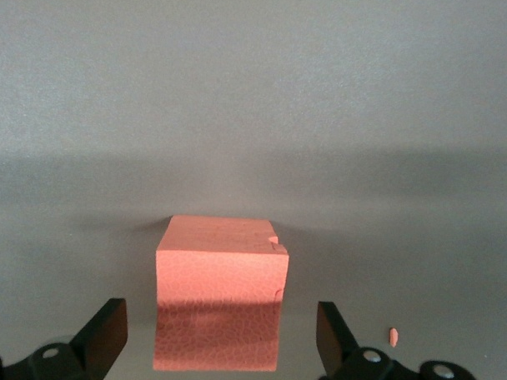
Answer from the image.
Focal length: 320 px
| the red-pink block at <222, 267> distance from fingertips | 4.3 centimetres |
